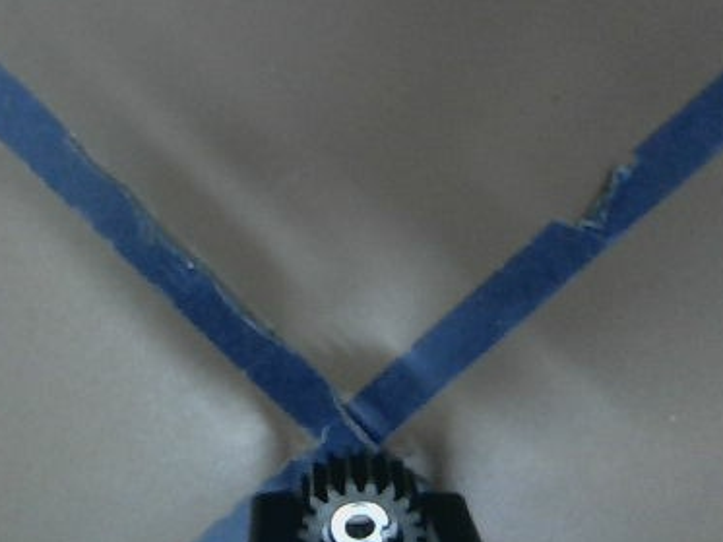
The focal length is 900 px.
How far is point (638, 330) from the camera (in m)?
0.158
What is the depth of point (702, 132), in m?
0.149
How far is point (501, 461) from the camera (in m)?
0.166
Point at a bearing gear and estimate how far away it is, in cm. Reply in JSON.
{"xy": [361, 535], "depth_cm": 14.8}
